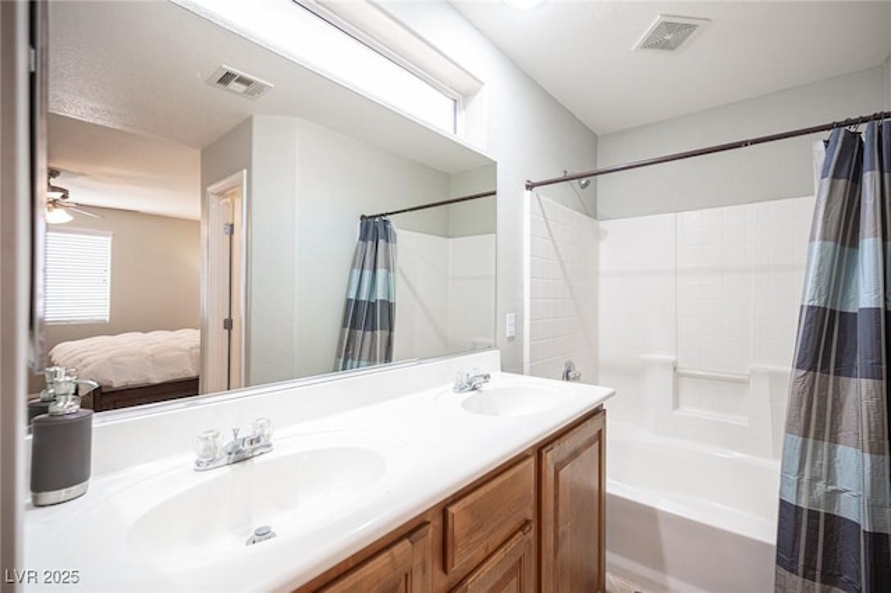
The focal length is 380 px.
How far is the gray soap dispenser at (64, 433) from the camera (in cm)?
62.4
